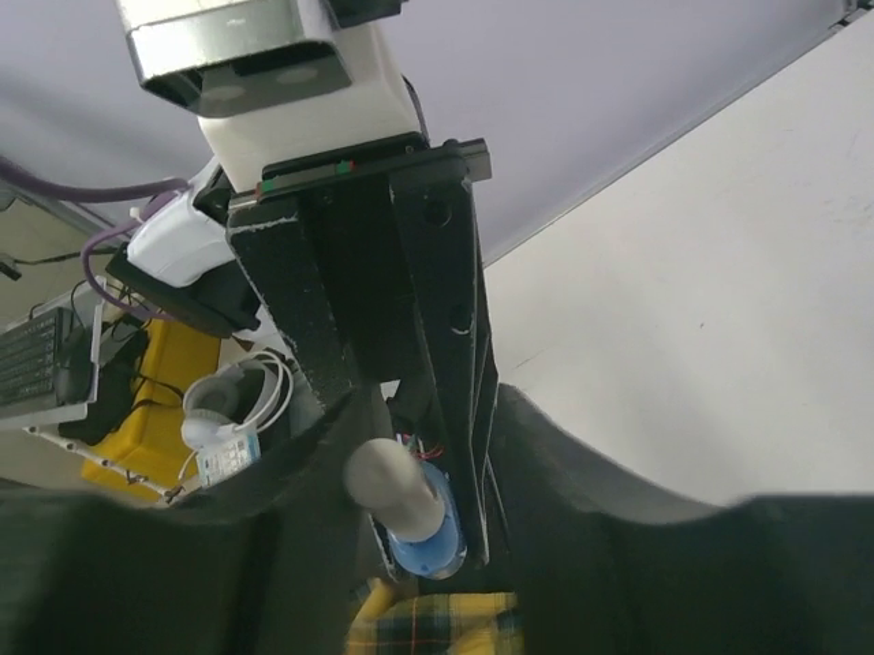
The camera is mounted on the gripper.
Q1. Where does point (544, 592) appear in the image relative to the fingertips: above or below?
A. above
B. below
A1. B. below

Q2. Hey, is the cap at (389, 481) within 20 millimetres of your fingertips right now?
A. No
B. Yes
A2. A. No

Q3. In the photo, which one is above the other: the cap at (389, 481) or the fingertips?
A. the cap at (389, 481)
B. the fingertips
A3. B. the fingertips

